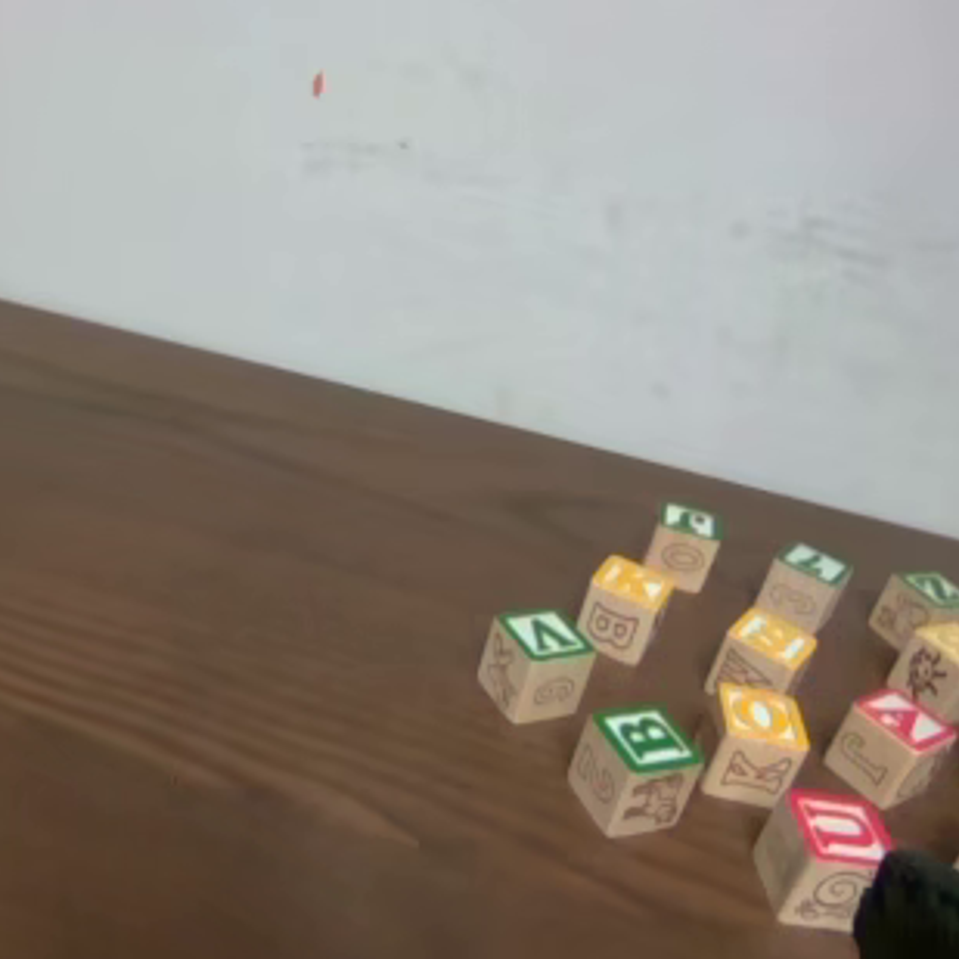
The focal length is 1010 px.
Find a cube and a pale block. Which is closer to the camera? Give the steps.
Cube: at (820, 845), depth ≈ 30.9 cm
Pale block: at (889, 743), depth ≈ 36.7 cm
Comparison: 30.9 < 36.7
Answer: cube
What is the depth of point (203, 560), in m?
0.439
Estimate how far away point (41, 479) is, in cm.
47.3
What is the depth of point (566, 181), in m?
0.552
